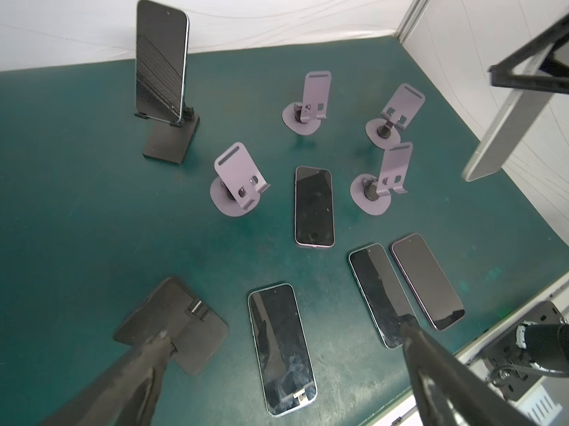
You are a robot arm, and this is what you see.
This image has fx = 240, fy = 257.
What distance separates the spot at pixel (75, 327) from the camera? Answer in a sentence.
Relative to the camera, the spot at pixel (75, 327) sits at a depth of 315 mm.
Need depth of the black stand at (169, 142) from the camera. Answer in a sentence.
From where the picture was taken, the black stand at (169, 142) is about 434 mm away.
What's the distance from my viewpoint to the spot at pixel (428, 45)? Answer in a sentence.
The spot at pixel (428, 45) sits 695 mm from the camera.
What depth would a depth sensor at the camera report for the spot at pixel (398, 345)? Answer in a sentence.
The depth of the spot at pixel (398, 345) is 373 mm.
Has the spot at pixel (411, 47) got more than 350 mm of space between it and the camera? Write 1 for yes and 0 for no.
1
